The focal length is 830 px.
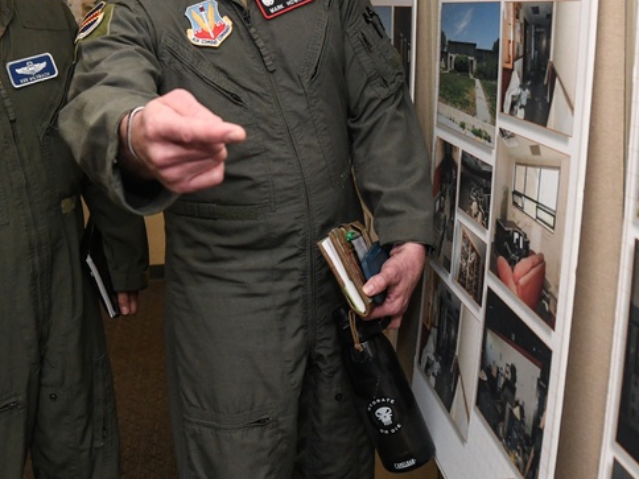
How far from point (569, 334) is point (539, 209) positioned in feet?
0.50

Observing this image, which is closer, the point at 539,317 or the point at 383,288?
the point at 539,317

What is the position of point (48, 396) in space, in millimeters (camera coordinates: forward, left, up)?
(1690, 563, -327)

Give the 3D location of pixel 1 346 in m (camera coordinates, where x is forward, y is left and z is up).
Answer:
(1.58, 0.62, -0.21)

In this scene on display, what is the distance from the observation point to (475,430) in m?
1.28

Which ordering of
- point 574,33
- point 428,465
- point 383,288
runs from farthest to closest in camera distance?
point 428,465 → point 383,288 → point 574,33

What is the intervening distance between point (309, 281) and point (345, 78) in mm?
372

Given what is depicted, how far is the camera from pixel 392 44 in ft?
5.49

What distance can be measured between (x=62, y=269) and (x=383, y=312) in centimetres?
66

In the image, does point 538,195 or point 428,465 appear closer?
point 538,195

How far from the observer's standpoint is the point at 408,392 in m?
1.48

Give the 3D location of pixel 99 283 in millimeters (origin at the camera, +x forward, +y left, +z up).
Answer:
(1748, 472, -95)

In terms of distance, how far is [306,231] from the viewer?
56.2 inches

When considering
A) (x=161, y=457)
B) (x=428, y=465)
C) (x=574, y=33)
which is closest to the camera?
(x=574, y=33)

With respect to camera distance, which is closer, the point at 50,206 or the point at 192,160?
the point at 192,160

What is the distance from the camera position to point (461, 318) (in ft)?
4.46

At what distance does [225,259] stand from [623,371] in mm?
728

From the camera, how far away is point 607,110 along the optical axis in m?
0.90

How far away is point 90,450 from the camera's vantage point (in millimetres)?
1781

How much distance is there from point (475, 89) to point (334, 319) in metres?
0.49

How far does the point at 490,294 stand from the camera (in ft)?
3.98

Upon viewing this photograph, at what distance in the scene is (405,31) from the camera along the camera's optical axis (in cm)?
165

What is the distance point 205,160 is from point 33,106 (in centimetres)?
78
